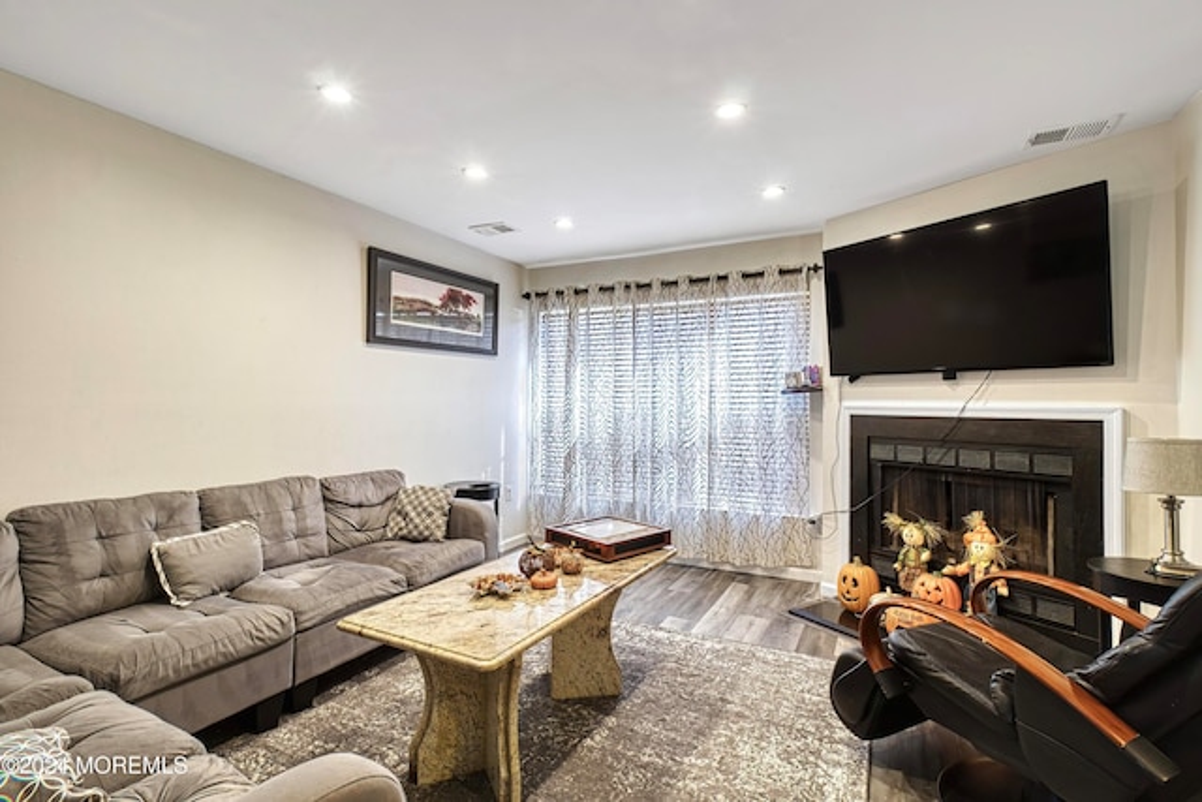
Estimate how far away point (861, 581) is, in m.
3.473
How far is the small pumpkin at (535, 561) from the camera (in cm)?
219.5
